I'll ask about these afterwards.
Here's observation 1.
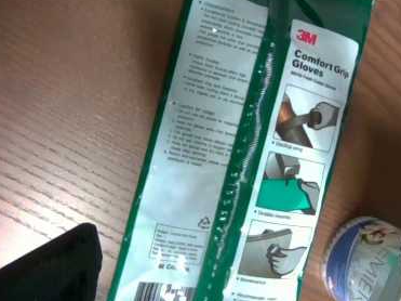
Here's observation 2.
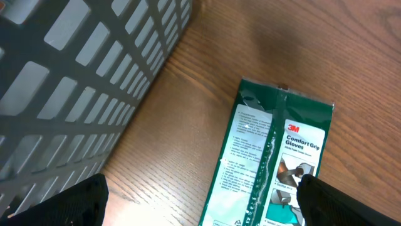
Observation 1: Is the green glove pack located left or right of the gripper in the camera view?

Right

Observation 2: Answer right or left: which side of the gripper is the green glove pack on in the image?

Right

